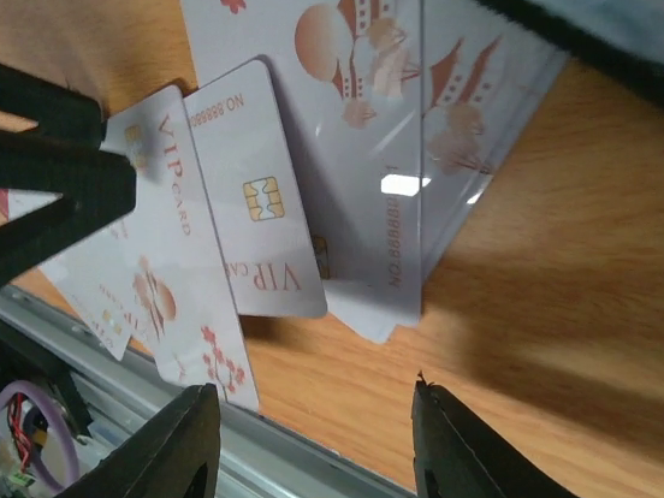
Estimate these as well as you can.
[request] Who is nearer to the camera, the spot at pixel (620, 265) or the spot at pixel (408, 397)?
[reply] The spot at pixel (620, 265).
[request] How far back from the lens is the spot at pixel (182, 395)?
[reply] Approx. 8.6 centimetres.
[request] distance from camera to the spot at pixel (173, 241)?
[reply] Approx. 13.8 centimetres.
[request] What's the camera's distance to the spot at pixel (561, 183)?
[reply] Approx. 7.3 centimetres.
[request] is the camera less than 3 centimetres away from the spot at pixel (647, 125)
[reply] No.
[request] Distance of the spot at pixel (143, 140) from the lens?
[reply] Approx. 12.6 centimetres.
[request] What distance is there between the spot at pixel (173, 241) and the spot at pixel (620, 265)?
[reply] Approx. 11.1 centimetres.
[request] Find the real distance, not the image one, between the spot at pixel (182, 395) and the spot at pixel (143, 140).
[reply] Approx. 7.4 centimetres.
